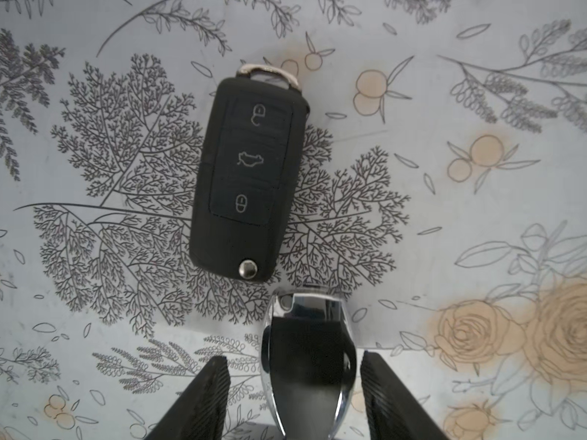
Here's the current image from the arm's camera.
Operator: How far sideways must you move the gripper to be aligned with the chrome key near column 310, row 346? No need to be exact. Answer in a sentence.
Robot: The left/right gap between the gripper fingers and the chrome key near column 310, row 346 measures 6 mm right.
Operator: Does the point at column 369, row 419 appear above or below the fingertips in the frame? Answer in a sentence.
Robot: In the frame, the point at column 369, row 419 is below the fingertips.
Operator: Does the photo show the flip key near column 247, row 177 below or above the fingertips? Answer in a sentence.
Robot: In the photo, the flip key near column 247, row 177 is above the fingertips.
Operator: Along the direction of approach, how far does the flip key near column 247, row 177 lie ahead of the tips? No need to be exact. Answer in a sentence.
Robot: The axial distance from the jaws to the flip key near column 247, row 177 is 17 mm.
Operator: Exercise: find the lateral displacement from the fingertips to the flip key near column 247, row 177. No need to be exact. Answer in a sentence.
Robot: For the fingers to line up with the flip key near column 247, row 177, the hand should shift 14 mm left.
